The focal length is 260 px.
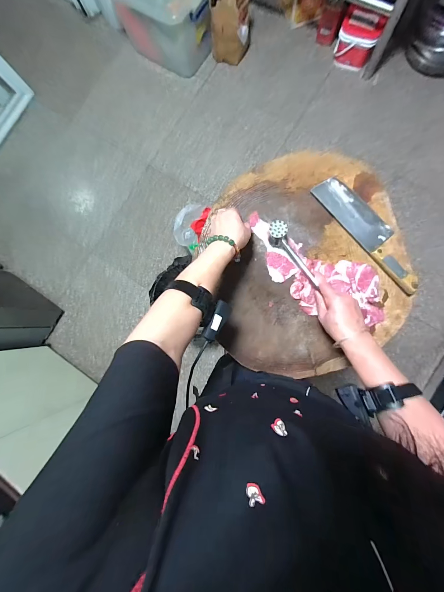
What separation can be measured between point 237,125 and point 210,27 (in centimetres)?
45.0

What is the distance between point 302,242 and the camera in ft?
1.87

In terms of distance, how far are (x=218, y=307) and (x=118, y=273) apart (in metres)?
1.14

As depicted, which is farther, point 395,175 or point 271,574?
point 395,175

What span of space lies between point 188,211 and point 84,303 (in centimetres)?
76.9

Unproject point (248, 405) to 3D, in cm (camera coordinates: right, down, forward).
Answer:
(3.2, 13.1, 31.0)

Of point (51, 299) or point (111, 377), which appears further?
point (51, 299)

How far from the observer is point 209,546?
165mm

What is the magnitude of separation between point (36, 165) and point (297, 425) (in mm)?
1889

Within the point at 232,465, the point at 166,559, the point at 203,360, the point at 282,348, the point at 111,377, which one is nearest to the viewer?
the point at 166,559

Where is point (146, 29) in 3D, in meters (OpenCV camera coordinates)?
(-0.386, -1.360, 1.333)

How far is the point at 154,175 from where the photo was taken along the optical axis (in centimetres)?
144.6

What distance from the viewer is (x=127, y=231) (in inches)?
56.58

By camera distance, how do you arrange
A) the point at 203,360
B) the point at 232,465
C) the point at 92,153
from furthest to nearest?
the point at 92,153
the point at 203,360
the point at 232,465

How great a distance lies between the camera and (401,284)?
0.52 meters

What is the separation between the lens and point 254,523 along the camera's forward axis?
0.602ft

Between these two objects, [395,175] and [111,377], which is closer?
[111,377]

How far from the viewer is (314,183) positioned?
22.82 inches

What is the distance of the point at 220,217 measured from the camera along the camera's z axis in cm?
50.4

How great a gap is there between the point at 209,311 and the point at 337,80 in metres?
1.73

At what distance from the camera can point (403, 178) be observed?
1.41 meters

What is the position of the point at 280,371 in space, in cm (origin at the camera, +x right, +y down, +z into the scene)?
(12.3, 15.9, 55.0)

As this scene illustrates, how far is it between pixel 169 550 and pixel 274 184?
0.61 m
